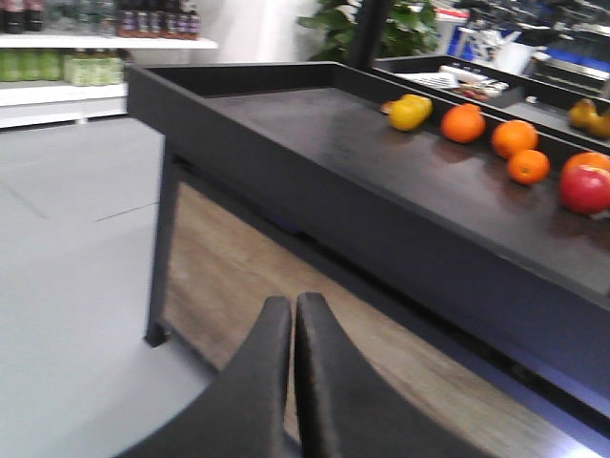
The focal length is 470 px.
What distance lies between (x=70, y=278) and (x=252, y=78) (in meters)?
0.864

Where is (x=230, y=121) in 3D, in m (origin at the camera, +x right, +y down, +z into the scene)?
(-0.104, -0.149, 0.801)

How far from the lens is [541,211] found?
890mm

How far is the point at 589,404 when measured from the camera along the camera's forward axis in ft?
1.790

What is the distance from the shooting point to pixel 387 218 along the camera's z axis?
2.112ft

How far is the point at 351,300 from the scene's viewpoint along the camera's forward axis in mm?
811

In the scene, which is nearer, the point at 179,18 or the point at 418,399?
the point at 418,399

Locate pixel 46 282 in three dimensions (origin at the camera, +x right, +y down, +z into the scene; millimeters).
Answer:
(-755, 226, 1466)

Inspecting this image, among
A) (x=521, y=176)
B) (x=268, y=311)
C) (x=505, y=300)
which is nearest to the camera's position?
(x=268, y=311)

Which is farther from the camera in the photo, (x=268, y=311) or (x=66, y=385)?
(x=66, y=385)

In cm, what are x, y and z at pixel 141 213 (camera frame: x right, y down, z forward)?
(-60.8, 1.6, 191.7)

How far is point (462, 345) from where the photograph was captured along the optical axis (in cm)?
68.1

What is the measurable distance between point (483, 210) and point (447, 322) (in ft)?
0.781

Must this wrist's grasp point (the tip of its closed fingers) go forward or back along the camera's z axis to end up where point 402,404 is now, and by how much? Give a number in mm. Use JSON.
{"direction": "back", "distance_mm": 48}

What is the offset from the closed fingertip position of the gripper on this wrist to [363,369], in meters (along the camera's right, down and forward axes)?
(0.012, -0.002, -0.038)

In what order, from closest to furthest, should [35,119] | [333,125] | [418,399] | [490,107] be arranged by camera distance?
[418,399]
[333,125]
[490,107]
[35,119]

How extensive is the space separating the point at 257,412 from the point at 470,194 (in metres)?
0.902

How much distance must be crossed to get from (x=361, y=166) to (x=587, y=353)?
1.652ft

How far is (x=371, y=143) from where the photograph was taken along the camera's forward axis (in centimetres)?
105.3

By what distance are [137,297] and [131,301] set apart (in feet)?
0.101

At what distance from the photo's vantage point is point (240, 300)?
1016 millimetres

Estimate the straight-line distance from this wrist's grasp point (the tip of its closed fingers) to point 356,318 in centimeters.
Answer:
71.9

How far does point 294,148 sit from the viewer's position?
2.406 feet

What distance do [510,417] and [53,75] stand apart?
8.987 feet

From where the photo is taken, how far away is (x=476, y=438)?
0.715 m

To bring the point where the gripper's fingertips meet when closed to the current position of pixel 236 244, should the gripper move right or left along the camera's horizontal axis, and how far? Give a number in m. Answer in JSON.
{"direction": "left", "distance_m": 0.114}
